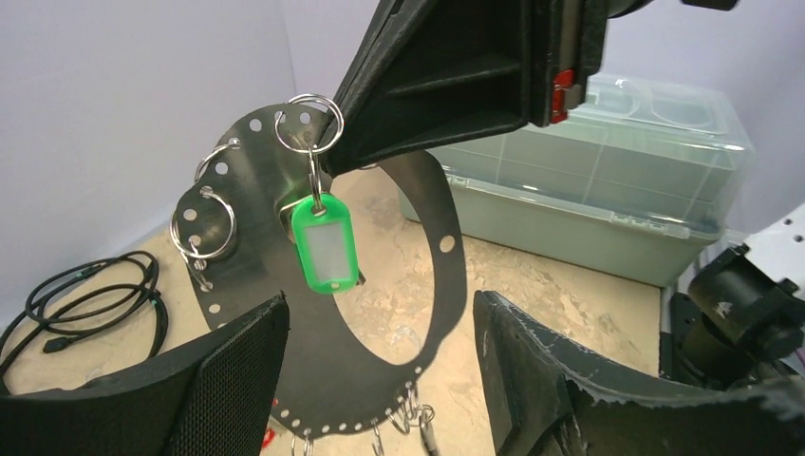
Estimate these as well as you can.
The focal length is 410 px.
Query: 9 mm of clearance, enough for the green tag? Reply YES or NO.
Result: NO
